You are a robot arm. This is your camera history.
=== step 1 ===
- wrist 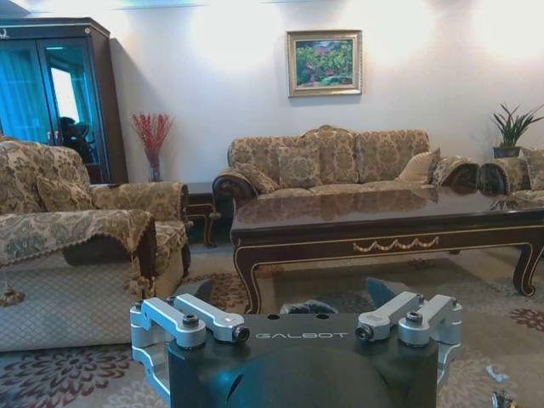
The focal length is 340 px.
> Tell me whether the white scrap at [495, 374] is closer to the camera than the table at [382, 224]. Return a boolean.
True
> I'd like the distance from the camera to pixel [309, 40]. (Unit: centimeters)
346 centimeters.
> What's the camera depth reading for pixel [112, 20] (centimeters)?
333 centimeters.
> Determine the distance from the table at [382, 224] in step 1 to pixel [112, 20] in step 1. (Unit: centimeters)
335 centimeters.
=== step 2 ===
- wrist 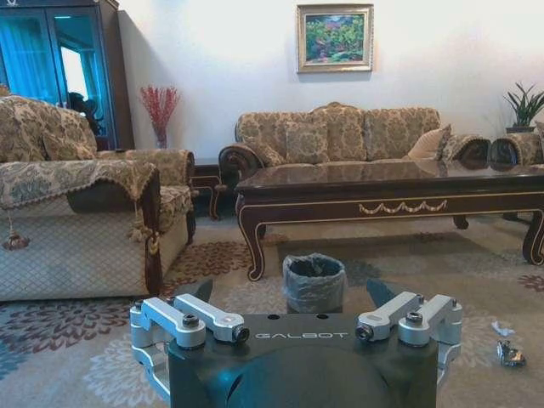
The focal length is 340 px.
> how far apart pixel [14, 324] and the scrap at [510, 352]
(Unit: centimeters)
192 centimeters.
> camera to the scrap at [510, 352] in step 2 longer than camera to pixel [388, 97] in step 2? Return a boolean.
False
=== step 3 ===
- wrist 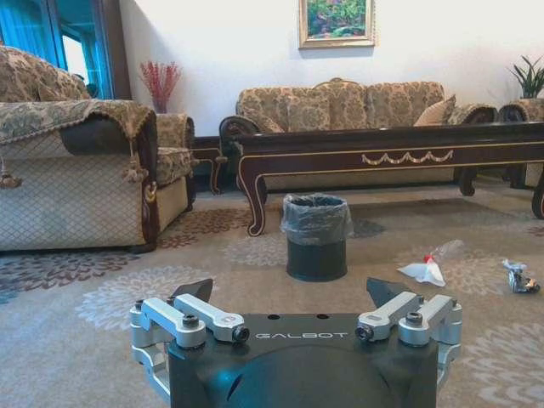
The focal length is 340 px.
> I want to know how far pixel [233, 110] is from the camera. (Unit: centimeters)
358 centimeters.
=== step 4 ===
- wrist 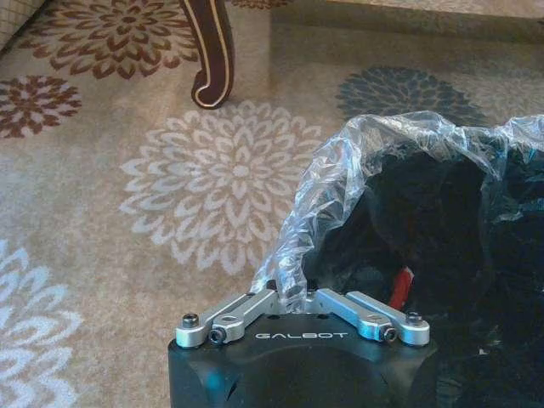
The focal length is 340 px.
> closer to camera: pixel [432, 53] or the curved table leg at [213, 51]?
The curved table leg at [213, 51].
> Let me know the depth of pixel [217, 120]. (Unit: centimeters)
76 centimeters.
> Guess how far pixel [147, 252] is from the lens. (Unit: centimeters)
55 centimeters.
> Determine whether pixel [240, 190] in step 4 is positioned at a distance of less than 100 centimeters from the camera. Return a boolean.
True
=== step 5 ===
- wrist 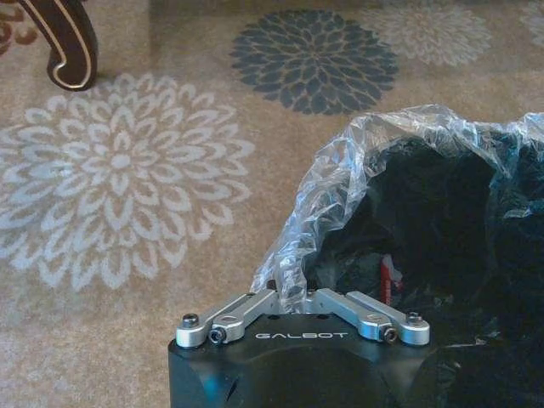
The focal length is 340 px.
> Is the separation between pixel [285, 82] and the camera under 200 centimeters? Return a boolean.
True
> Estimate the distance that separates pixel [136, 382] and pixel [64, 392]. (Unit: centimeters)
8 centimeters.
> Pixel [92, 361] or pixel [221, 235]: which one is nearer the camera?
Pixel [92, 361].
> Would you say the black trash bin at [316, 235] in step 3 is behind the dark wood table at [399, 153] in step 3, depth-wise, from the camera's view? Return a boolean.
False
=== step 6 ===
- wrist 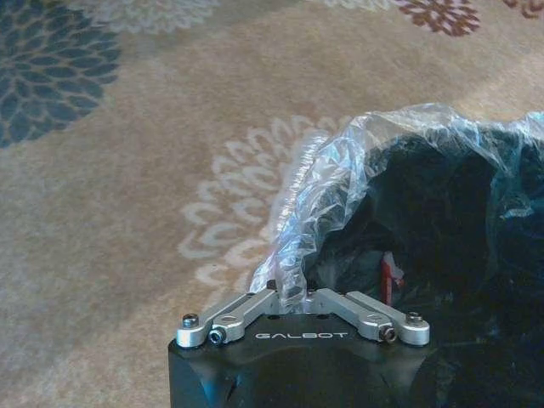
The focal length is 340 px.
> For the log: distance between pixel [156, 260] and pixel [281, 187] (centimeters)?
22 centimeters.
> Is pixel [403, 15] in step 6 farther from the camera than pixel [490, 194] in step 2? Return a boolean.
False
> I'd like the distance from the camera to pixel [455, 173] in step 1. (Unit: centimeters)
286 centimeters.
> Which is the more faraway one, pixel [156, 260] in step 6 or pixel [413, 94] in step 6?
Pixel [413, 94] in step 6.
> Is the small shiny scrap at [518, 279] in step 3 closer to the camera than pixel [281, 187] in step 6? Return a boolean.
False
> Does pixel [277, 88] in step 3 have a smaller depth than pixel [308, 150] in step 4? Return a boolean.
False
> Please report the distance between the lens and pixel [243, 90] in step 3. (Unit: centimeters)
336 centimeters.
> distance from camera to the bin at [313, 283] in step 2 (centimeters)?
116 centimeters.
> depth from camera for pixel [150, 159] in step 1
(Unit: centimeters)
344 centimeters.
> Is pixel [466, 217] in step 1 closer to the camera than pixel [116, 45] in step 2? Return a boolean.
True
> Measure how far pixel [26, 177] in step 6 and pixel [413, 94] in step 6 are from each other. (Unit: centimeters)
69 centimeters.
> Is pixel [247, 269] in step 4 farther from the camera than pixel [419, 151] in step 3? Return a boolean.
False
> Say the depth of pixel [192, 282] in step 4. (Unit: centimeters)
53 centimeters.
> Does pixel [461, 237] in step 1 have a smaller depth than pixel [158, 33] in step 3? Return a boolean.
True
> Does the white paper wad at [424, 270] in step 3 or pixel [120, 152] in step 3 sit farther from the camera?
Pixel [120, 152] in step 3.
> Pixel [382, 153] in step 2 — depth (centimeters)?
336 centimeters.
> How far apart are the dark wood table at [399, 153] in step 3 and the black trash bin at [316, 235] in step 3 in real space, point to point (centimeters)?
80 centimeters.
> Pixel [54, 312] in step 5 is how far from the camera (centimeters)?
44 centimeters.
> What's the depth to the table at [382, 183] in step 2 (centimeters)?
165 centimeters.
